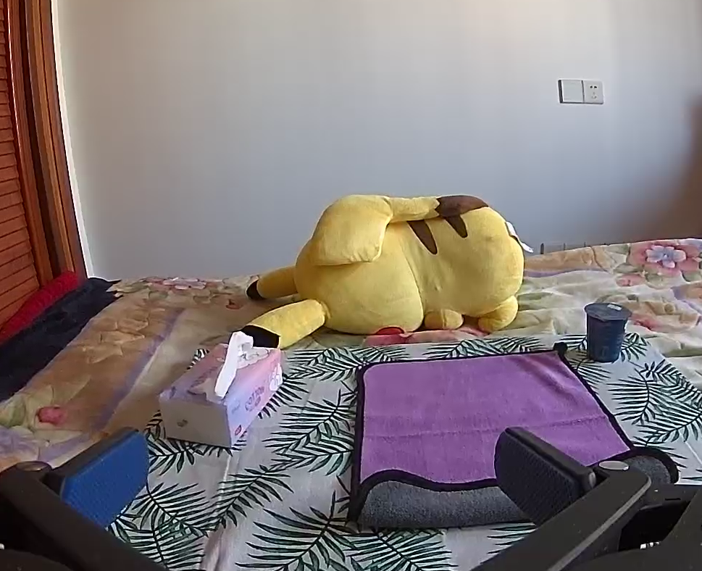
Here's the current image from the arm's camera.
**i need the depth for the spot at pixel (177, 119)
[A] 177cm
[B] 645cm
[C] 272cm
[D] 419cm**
A

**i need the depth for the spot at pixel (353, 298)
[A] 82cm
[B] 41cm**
A

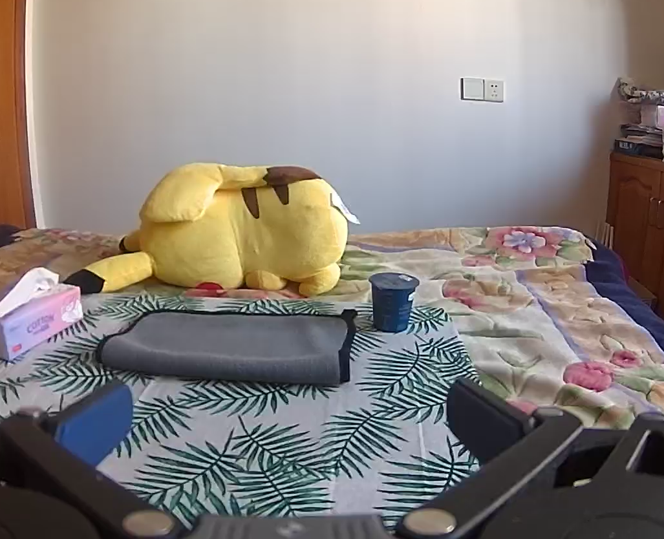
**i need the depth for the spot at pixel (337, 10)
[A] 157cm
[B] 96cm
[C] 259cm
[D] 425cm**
A

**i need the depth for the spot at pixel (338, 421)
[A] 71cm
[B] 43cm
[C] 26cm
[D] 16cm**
B

